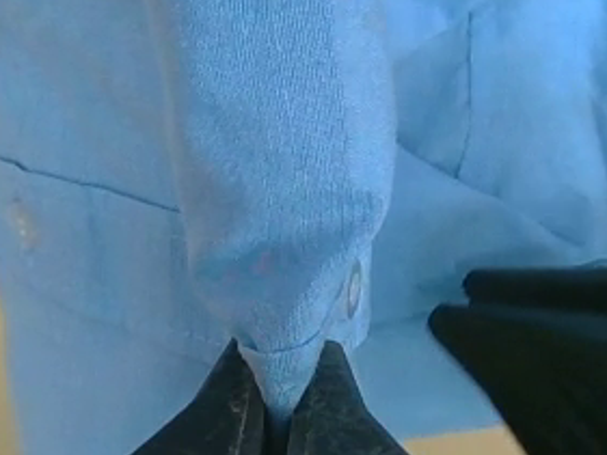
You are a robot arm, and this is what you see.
the sleeve at <275, 54> distance from the point at <534, 419> ... 6.8 in.
nearer item, the point at <534, 419> vs the sleeve at <275, 54> ... The sleeve at <275, 54>.
the point at <273, 313> depth ... 5.1 in.
the point at <420, 126> camera depth ... 11.9 in.
further back: the point at <489, 22> or the point at <554, 369> ... The point at <489, 22>.
